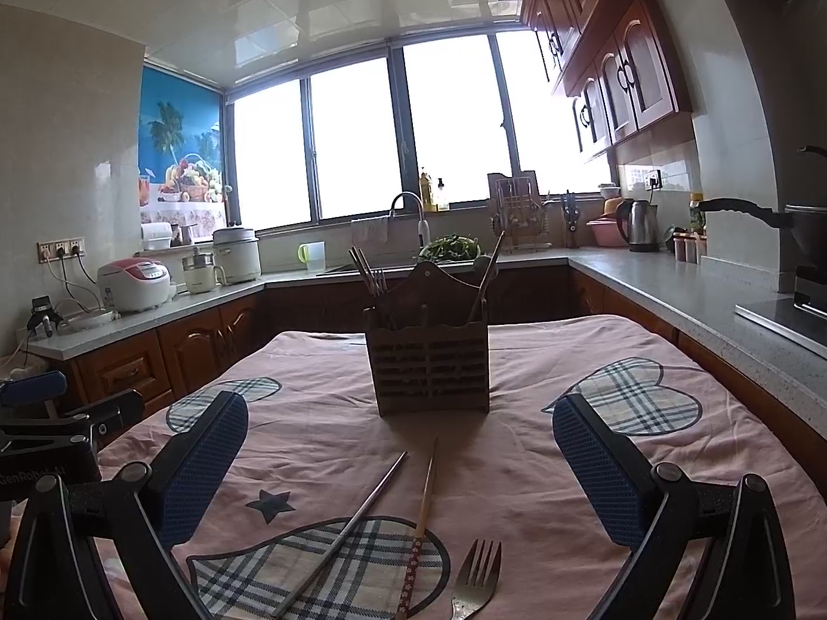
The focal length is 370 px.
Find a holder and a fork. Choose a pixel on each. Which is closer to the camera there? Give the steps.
Holder: at (428, 369), depth: about 43.3 cm
Fork: at (472, 588), depth: about 17.6 cm
Comparison: 17.6 < 43.3
Answer: fork
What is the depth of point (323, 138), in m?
2.36
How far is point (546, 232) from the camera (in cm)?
176.7
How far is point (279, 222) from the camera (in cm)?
251.3
